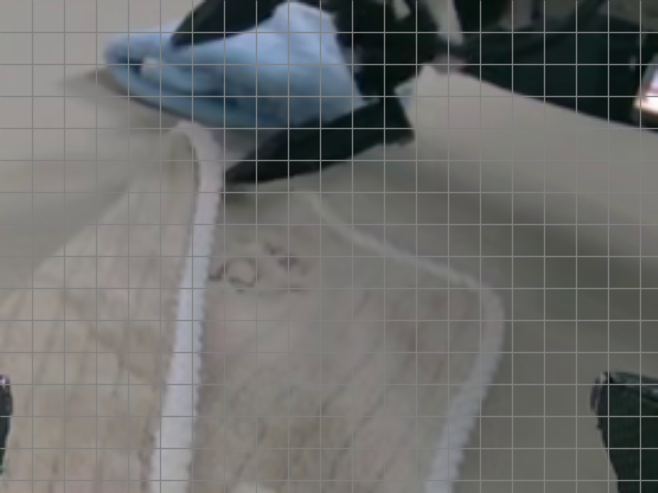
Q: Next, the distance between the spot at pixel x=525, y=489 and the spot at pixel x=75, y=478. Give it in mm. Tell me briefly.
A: Somewhere around 131 millimeters.
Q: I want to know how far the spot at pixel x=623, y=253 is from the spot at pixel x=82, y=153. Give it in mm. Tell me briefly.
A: Straight line: 268 millimeters.
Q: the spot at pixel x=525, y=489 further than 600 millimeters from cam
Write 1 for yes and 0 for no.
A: 0
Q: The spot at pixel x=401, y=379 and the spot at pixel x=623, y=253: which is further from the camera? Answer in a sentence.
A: The spot at pixel x=623, y=253 is further away.
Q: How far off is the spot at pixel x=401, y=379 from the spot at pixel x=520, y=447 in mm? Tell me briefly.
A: Around 43 millimeters, point to point.
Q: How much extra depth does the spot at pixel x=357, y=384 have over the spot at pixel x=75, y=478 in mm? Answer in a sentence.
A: It's 70 millimeters deeper.
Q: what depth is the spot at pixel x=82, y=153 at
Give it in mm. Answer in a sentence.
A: Its depth is about 419 millimeters.
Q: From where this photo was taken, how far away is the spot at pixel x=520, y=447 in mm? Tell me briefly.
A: 275 millimeters.
